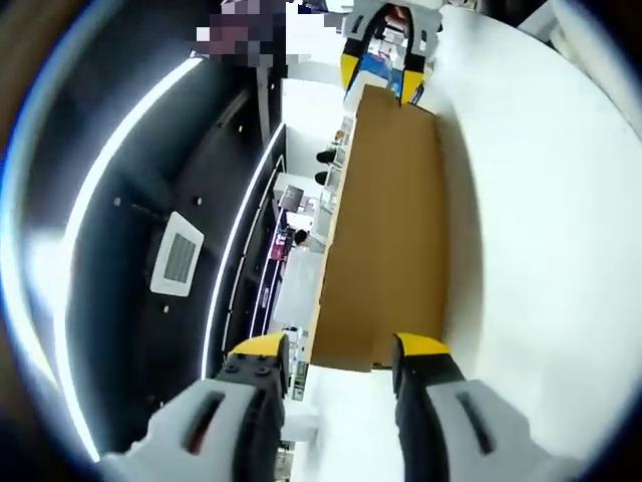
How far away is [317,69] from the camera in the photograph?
3.639 metres

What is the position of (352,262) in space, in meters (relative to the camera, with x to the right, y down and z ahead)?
(0.012, 0.013, 0.147)

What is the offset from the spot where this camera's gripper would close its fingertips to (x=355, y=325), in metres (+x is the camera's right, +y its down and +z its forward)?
(0.016, 0.005, 0.011)

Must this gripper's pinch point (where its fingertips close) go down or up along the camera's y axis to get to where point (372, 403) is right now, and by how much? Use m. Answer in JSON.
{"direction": "down", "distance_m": 0.161}

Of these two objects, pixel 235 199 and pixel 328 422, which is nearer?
pixel 328 422

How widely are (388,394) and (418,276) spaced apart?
15.0cm

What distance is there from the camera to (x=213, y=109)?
2.240m

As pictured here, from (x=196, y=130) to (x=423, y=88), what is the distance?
297.0 centimetres

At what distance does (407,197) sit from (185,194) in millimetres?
3006

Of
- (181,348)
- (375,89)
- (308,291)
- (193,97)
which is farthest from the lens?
(181,348)

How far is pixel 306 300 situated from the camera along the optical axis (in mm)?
1172

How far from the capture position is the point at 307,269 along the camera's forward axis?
1243 mm

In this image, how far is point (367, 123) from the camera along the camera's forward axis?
0.604 feet

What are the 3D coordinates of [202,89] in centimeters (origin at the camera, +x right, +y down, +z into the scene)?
(-176.6, -202.5, 179.4)

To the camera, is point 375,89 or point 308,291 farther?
point 308,291

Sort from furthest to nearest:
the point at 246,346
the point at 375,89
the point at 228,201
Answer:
the point at 228,201, the point at 375,89, the point at 246,346

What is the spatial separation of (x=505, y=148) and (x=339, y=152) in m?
3.875

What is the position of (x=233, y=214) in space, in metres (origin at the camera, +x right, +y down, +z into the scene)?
(-2.072, -0.587, 3.881)

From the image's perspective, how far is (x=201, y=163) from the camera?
7.972ft

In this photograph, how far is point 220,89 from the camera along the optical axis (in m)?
2.172

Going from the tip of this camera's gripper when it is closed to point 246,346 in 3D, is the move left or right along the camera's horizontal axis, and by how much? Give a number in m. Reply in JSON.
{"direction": "left", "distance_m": 0.043}

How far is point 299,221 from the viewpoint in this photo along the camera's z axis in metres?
4.403

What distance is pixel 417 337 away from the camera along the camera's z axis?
0.100 m

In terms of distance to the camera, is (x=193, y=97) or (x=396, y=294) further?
(x=193, y=97)

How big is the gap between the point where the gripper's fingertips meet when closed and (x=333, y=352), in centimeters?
2.2

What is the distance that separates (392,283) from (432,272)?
0.133ft

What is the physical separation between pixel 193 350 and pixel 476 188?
160.22 inches
